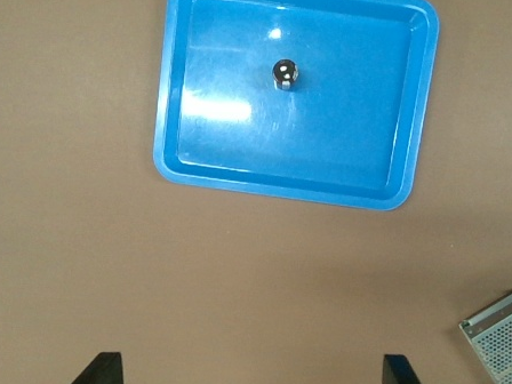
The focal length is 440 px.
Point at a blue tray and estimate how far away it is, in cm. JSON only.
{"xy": [344, 126], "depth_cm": 58.4}
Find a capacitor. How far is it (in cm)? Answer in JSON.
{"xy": [285, 73], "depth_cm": 52.4}
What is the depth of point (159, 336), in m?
0.628
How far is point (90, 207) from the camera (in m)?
0.601
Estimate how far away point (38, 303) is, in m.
0.620
